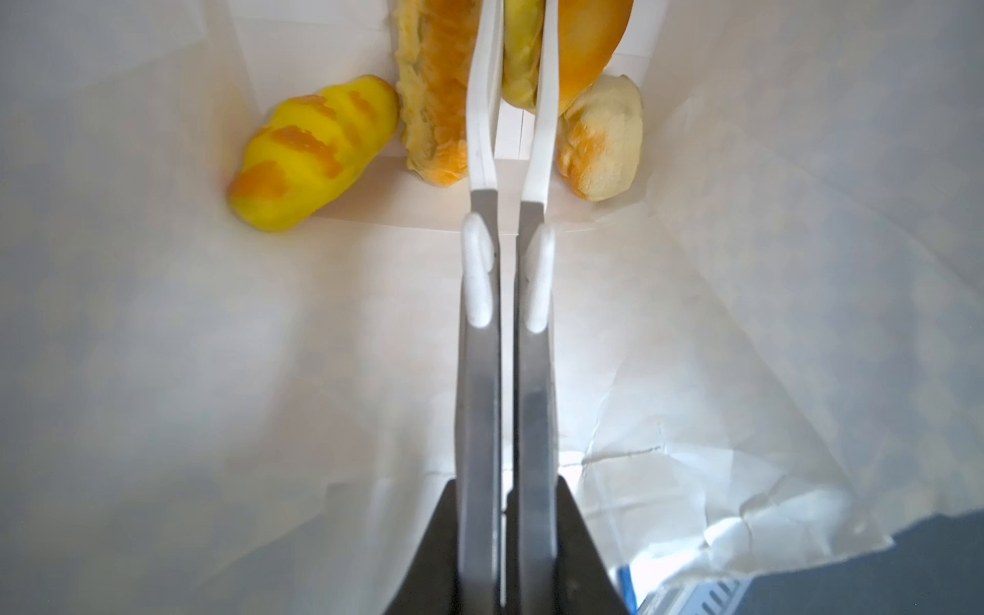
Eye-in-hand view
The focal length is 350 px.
Regarding the picture, is the yellow-orange fake bread seen at (x=326, y=133) down or up from the yellow bread seen at (x=435, y=24)?
Down.

left or right: which way should the yellow-orange fake bread seen at (x=326, y=133) move to be centred horizontally in the shot?
Right.

